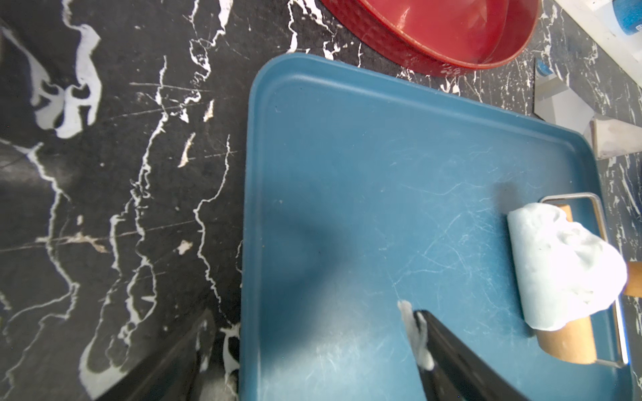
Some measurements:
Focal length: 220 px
If this image were spun half a turn, would the gripper appear right of the wooden roller at (569, 343)?
Answer: Yes.
A vertical line starts at the photo's centre and slides sideways. To reach a side edge without ever crossing the wooden roller at (569, 343), which way should it slide, right or left?
Answer: Left.
